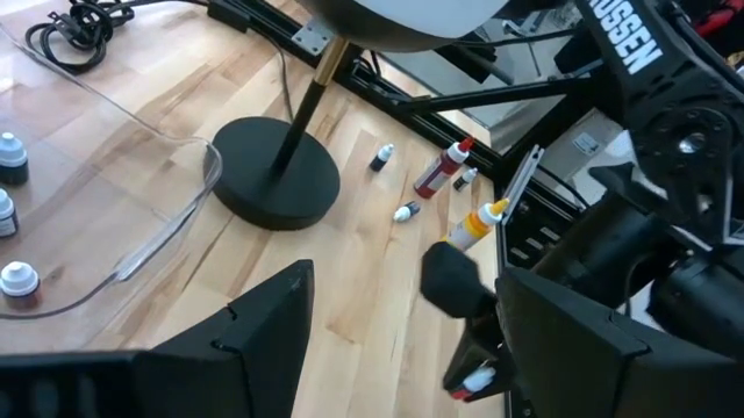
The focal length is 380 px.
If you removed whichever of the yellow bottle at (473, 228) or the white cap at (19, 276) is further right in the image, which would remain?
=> the white cap
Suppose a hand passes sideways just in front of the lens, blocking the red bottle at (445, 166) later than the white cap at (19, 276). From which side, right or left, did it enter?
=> left
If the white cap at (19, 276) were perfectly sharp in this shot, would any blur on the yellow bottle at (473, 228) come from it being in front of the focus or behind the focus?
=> behind the focus
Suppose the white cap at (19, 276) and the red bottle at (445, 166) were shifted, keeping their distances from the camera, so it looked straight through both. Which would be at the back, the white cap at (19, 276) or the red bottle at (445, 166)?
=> the red bottle
